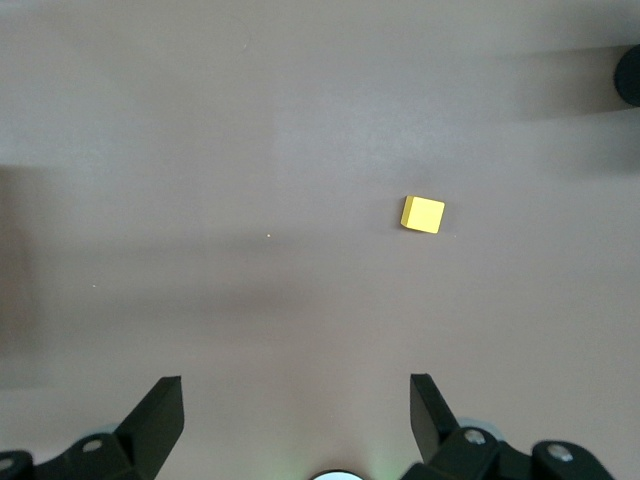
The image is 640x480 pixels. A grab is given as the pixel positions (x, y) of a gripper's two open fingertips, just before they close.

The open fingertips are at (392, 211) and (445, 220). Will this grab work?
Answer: Yes

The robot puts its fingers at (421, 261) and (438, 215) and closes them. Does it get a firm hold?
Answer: No

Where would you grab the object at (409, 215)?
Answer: [[393, 211], [446, 214]]

